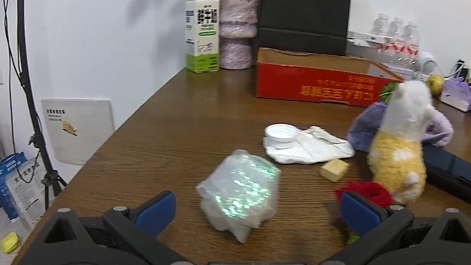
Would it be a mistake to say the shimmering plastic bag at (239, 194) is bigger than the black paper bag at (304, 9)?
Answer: yes
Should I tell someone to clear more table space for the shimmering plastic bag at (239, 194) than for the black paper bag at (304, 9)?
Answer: no
